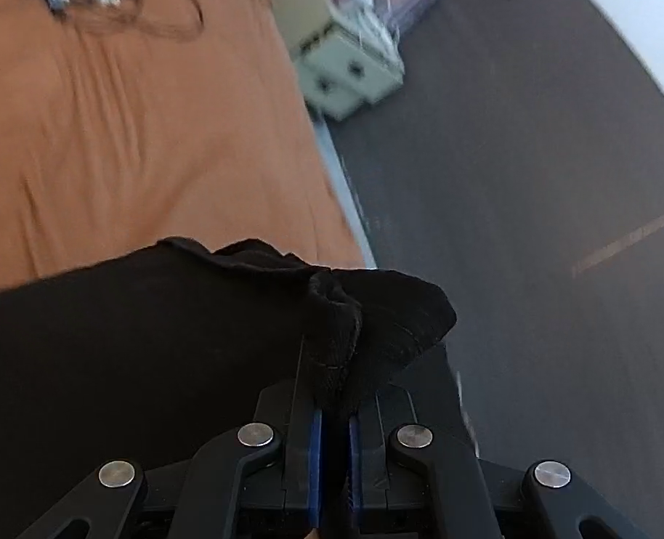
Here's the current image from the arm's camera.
Query: I'm checking: the point at column 277, row 179 further than 90 cm from the camera? Reply YES or NO.
Result: NO.
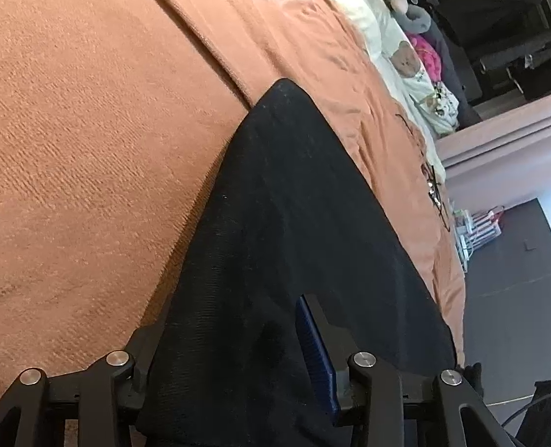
Query: I'm checking: the point at column 6, row 233 further than 5 cm from the camera? Reply YES or NO.
Result: YES.
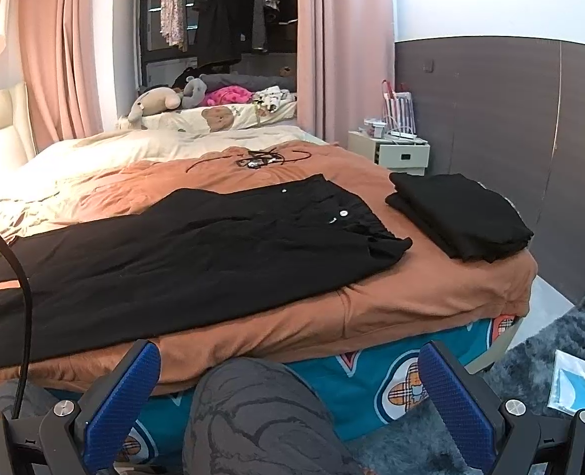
Query: I'm checking: the point at column 241, row 308 further than 70 cm from the camera? Reply YES or NO.
Result: NO.
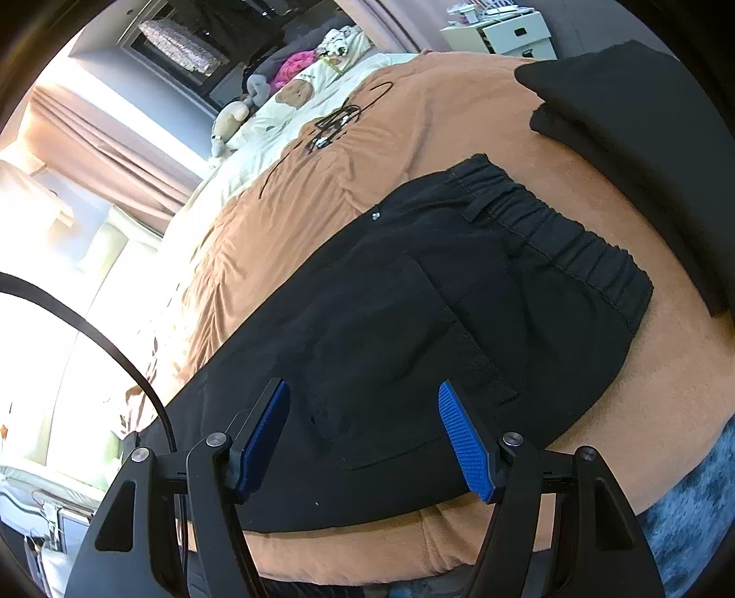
Query: I'm checking: the point at column 245, row 431 further than 10 cm from the camera? Reply YES or NO.
Result: NO.
